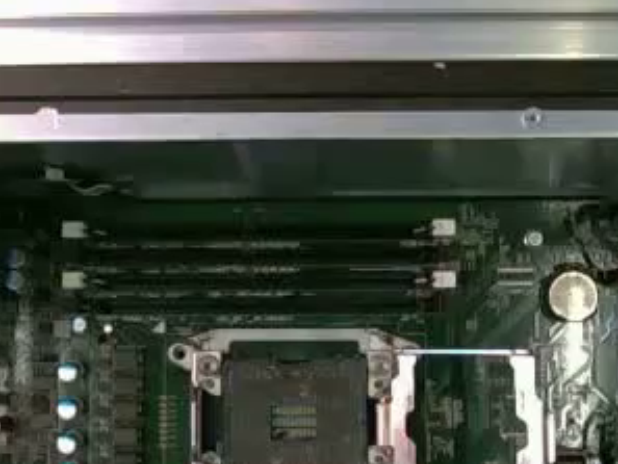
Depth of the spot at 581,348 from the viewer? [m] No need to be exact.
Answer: 0.34 m
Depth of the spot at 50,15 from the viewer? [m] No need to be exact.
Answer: 0.37 m
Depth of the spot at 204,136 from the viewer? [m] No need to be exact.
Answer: 0.20 m
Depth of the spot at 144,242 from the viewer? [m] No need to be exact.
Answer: 0.34 m
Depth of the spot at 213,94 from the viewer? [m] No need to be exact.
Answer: 0.20 m
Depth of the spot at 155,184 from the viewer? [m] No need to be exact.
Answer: 0.33 m
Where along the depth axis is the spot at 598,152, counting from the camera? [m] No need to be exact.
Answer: 0.22 m
